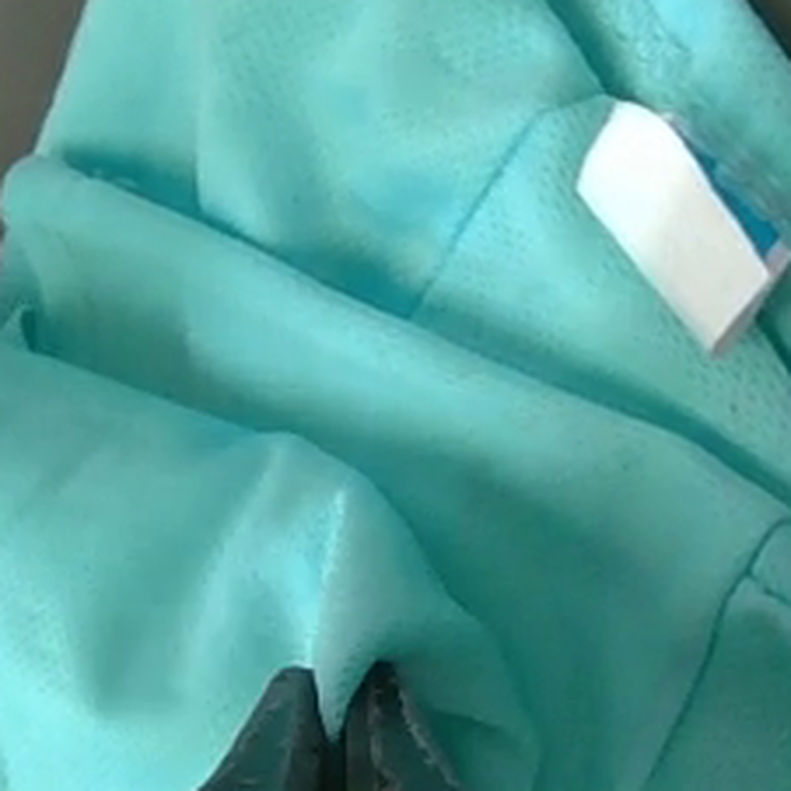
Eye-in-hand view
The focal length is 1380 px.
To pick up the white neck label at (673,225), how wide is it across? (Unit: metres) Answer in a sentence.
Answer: From the image, the width of the white neck label at (673,225) is estimated at 0.011 m.
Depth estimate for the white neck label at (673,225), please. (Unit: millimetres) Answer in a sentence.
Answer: The white neck label at (673,225) is at a depth of 138 mm.
